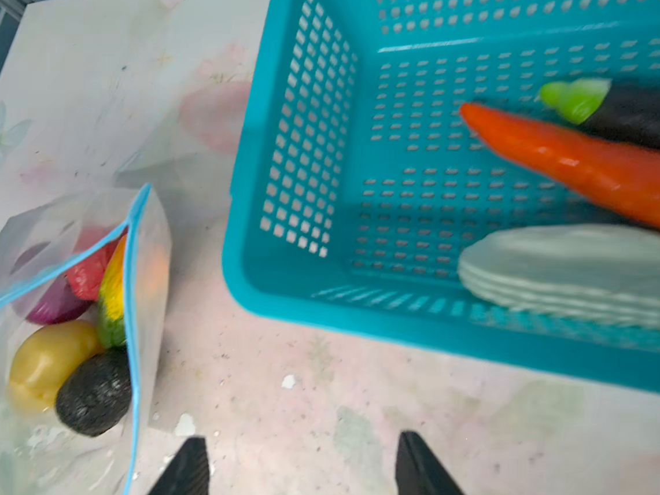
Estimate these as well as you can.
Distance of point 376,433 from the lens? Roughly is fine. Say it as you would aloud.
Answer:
twenty-eight centimetres
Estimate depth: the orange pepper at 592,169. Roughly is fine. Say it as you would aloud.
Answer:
twenty-four centimetres
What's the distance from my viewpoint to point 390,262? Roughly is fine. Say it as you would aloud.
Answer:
thirty centimetres
